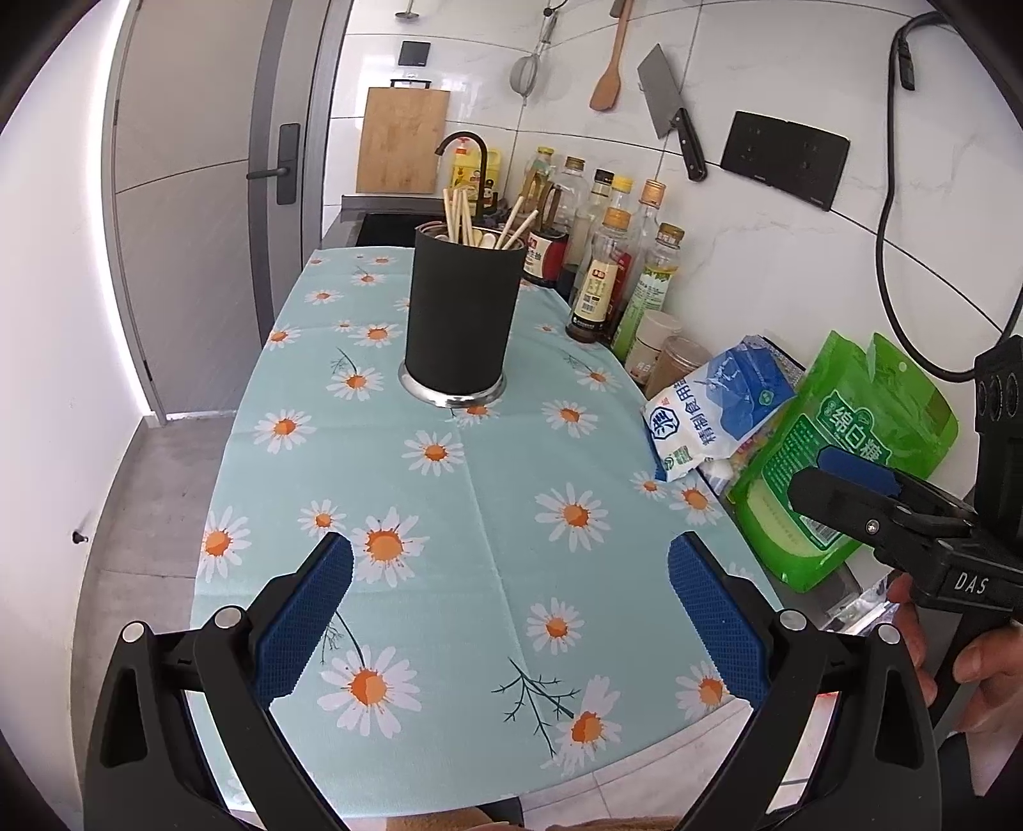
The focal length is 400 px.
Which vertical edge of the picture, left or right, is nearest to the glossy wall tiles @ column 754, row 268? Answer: right
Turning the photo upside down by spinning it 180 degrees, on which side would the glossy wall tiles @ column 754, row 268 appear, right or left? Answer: left
